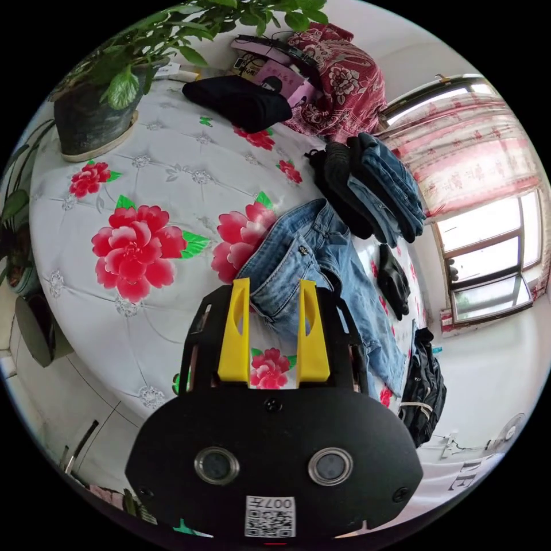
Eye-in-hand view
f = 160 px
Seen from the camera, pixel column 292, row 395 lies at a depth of 1.9 inches.
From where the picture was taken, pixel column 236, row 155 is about 12.0 inches away.
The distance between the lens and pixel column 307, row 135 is 23.5 inches.
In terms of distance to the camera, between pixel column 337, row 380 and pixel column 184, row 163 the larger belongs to pixel column 184, row 163.
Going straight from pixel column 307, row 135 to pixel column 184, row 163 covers 27.5 inches.
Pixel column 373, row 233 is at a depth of 20.0 inches.
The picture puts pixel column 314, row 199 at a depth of 17.5 inches.
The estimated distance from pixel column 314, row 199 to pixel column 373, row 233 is 10.2 inches.
